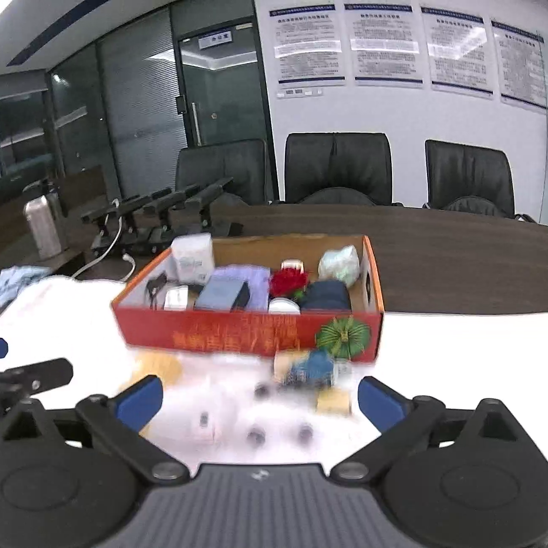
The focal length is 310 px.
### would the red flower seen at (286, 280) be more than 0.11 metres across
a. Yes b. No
b

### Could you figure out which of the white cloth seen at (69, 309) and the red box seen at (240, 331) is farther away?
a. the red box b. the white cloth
b

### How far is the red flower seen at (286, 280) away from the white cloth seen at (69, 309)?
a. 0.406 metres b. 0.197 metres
a

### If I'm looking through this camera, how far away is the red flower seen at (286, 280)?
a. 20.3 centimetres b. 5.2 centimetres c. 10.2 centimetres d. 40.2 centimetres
d

